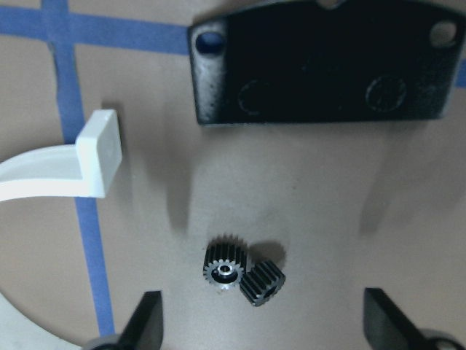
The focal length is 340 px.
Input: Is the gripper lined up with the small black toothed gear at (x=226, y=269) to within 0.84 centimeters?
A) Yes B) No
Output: B)
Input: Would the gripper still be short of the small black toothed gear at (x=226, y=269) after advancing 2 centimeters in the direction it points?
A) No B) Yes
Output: A)
